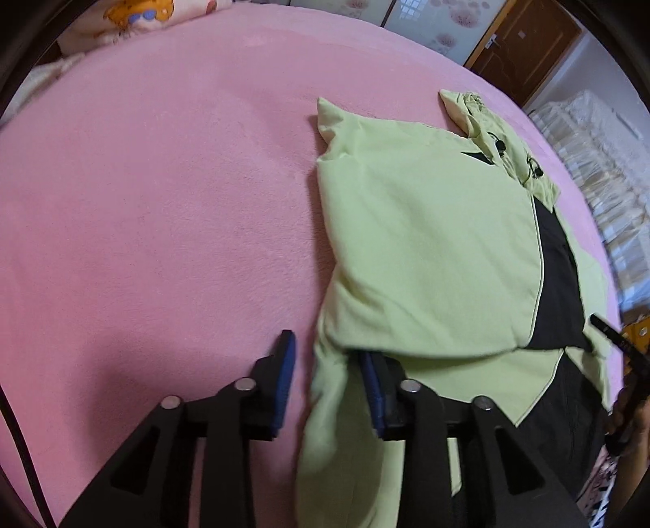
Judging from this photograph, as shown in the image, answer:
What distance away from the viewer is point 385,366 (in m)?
0.10

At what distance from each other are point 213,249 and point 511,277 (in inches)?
8.09

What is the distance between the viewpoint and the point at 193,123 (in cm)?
15.4

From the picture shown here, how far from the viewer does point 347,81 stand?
0.821ft

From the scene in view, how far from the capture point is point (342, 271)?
0.12m

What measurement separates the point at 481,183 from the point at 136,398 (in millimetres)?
298

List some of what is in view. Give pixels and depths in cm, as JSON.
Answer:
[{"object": "pink bed", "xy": [162, 202], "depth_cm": 12.1}, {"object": "hooded jacket", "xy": [427, 243], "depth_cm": 14.2}]

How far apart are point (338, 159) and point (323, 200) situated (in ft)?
0.14

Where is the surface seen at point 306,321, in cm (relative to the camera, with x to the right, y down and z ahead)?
(-0.8, 2.2, 11.8)

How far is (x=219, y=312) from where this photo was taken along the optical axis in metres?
0.11

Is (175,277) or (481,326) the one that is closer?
(175,277)

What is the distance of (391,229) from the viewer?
0.14 m

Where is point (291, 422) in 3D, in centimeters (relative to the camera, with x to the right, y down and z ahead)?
(-1.4, 6.6, 9.8)

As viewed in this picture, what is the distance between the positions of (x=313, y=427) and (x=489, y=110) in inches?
20.67

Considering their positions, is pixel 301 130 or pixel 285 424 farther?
pixel 301 130

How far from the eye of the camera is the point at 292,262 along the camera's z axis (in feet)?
0.42

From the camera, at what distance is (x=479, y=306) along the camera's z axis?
134 millimetres

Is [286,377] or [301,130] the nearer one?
[286,377]
